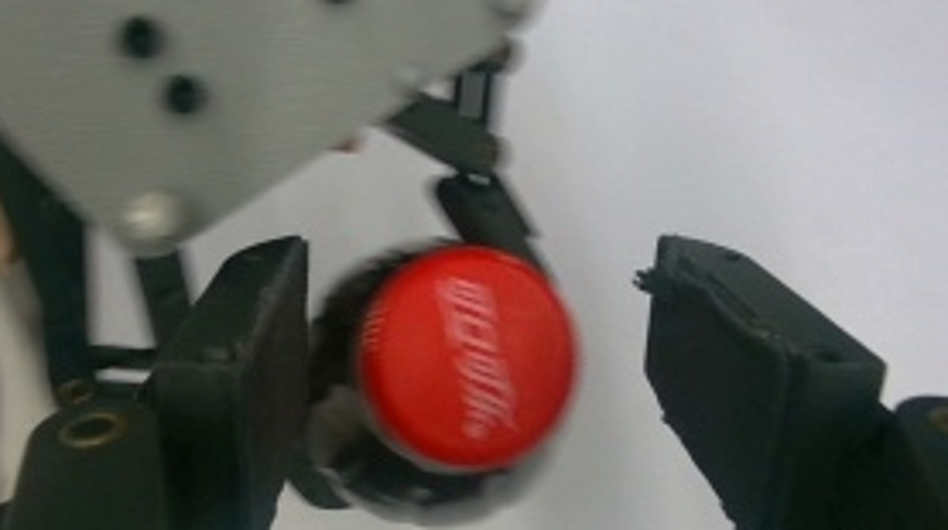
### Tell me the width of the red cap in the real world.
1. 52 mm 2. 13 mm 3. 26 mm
3. 26 mm

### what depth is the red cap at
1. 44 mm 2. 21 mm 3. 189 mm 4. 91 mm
4. 91 mm

